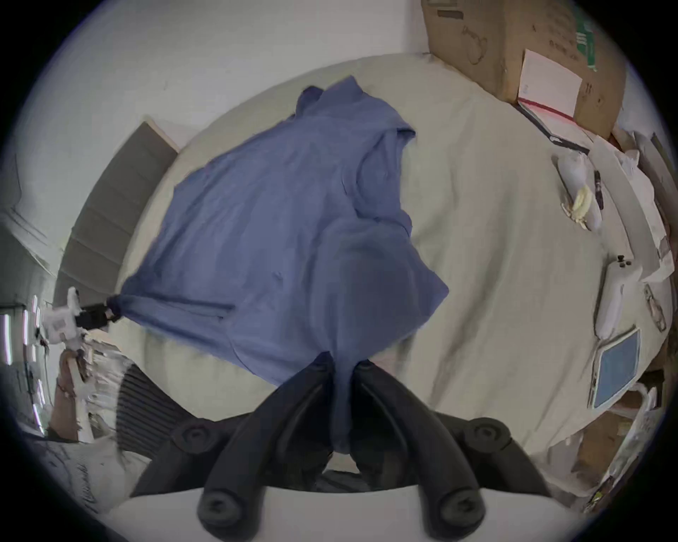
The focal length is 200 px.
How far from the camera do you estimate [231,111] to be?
70.6cm

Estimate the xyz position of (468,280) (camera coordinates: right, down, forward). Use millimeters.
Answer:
(120, 8, 160)

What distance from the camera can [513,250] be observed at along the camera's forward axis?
6.00 inches

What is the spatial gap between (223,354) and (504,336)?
301 millimetres

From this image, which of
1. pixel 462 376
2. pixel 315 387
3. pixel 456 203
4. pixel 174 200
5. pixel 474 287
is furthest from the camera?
pixel 174 200

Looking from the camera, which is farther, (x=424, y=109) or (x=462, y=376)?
(x=424, y=109)

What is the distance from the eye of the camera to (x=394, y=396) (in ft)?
0.213

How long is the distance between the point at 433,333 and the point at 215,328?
0.804 ft

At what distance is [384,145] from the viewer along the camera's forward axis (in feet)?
0.801

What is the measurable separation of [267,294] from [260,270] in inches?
1.39

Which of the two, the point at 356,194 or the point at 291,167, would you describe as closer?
the point at 356,194

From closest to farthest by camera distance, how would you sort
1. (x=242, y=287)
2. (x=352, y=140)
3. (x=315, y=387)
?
1. (x=315, y=387)
2. (x=242, y=287)
3. (x=352, y=140)

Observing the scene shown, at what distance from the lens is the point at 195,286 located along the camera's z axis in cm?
26.3

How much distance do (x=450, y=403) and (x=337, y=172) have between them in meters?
0.284

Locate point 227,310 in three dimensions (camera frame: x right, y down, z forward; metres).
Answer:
(-0.141, 0.050, 0.226)

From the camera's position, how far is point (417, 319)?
0.157 m

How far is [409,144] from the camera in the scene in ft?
0.779

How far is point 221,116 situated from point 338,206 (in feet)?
3.737

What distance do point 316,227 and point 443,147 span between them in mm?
212

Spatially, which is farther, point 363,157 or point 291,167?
point 291,167

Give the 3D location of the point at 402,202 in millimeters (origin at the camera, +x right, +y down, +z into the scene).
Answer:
(71, -77, 208)

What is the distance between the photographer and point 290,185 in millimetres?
264

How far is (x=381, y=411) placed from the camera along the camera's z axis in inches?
2.47
